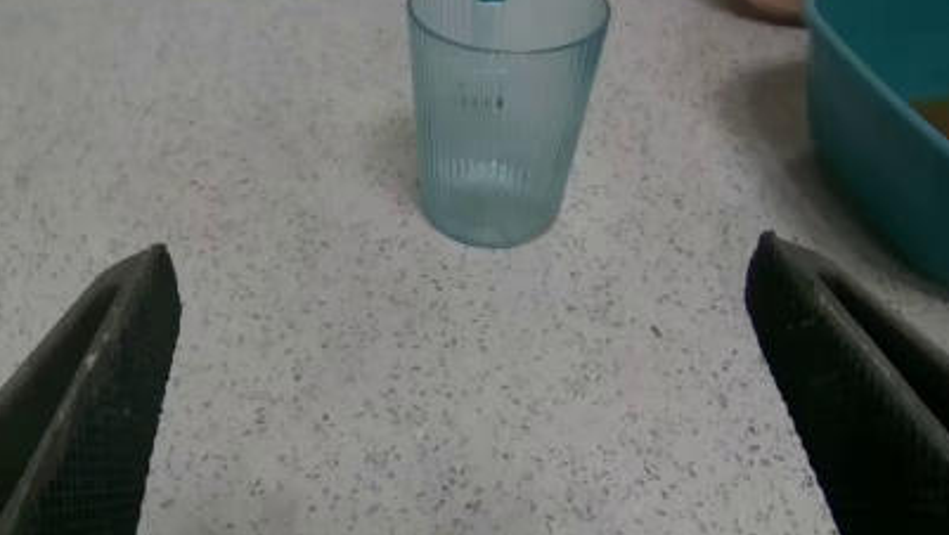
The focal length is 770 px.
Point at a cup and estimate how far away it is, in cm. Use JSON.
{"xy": [505, 102], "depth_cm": 30.7}
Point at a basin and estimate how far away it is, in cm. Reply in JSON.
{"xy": [891, 124], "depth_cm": 31.9}
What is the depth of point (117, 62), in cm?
49.7
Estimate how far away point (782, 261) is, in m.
0.11
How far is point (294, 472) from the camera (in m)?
0.29
